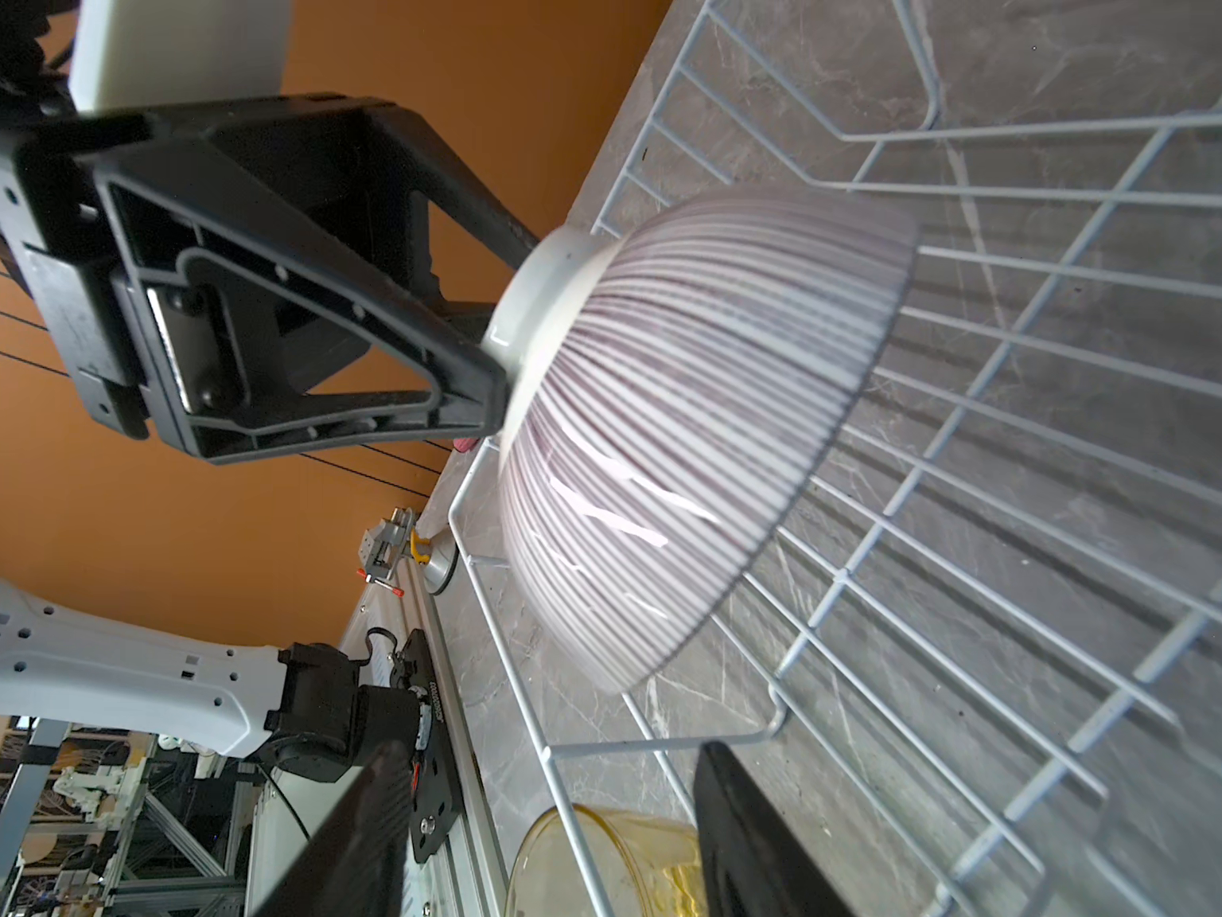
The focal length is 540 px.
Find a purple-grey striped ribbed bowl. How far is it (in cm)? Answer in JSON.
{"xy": [702, 383], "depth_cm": 7.6}
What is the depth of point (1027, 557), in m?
0.19
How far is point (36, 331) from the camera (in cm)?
52.6
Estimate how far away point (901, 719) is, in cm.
19.0
